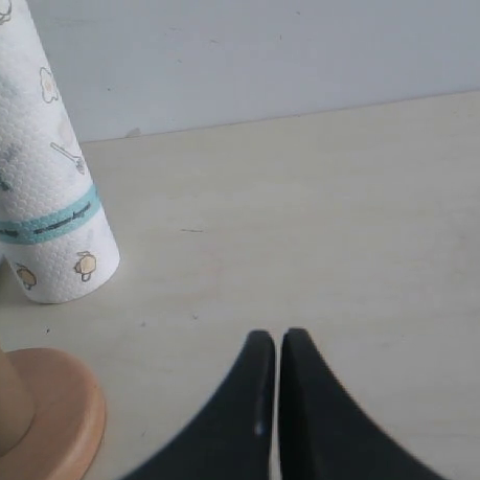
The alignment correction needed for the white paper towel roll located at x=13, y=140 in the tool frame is 18.0 cm to the left and 0.5 cm up.
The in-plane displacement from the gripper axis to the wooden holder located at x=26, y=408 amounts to 14.8 cm to the left and 13.4 cm down.
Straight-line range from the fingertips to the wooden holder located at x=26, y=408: 25.0 cm.
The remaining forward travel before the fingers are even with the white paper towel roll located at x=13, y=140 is 25.5 cm.
